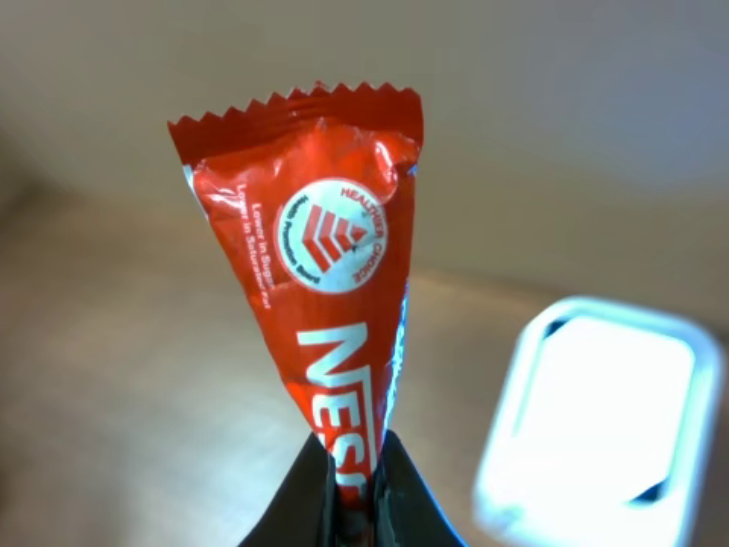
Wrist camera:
(1) Which would the camera see as farther away: the surface at <107, 104> or the surface at <422, 447>? Return JSON.
Solution: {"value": "surface at <107, 104>"}
(2) What's the distance to the surface at <85, 403> from the camera position (mm)? Return JSON.
Solution: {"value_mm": 431}
(3) Next: the surface at <488, 145> or the surface at <284, 278>, which is closer to the camera? Return JSON.
Solution: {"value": "surface at <284, 278>"}
(4) Given 430 mm, is the surface at <491, 161> nearer the camera than that? Return JSON.
Solution: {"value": true}
(5) Find the distance between the surface at <151, 488> and the camera. Use mm. Return JSON.
Solution: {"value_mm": 365}
